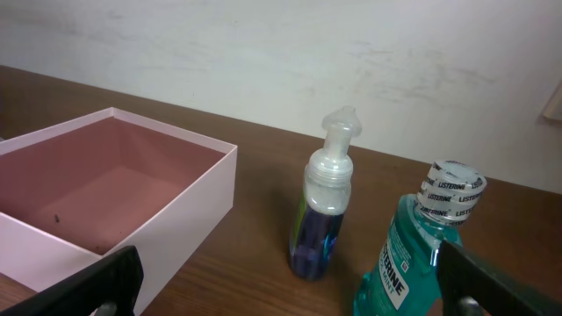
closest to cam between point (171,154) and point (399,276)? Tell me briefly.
Should be point (399,276).
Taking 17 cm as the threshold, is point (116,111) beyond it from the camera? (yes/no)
yes
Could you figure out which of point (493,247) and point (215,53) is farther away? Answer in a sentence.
It would be point (215,53).
